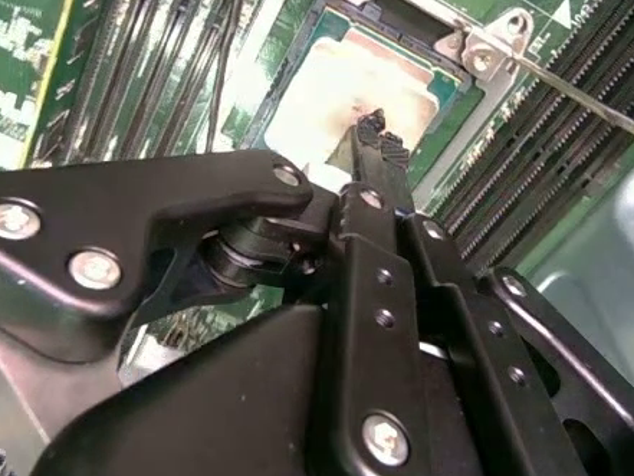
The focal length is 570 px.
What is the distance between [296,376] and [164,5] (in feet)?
0.397

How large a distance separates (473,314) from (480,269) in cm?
11.5

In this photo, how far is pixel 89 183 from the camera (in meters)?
0.083

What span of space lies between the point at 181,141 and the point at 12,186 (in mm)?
110

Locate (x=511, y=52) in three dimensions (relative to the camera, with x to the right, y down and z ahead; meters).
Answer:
(0.055, -0.053, 0.157)

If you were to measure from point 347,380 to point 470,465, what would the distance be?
22mm

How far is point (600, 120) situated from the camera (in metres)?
0.170

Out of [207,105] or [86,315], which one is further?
[207,105]

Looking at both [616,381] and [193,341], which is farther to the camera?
[193,341]

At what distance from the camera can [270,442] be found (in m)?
0.066

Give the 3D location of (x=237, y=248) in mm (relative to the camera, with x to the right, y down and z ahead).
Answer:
(-15, 2, 110)

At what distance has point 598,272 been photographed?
0.599 ft

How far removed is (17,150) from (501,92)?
157 millimetres

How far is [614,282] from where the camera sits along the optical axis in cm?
17.5

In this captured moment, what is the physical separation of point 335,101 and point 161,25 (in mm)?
54

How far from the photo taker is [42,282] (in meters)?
0.065

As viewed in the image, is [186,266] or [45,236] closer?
[45,236]

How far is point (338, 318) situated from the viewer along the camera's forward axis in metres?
0.082

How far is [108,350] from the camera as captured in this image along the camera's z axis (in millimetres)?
72

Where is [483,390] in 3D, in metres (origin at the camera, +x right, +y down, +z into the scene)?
(0.024, 0.022, 0.083)

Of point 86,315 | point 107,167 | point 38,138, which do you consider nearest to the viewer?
point 86,315

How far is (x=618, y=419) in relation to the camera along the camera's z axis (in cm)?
9.8

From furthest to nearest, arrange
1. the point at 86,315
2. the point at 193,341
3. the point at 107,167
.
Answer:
the point at 193,341
the point at 107,167
the point at 86,315
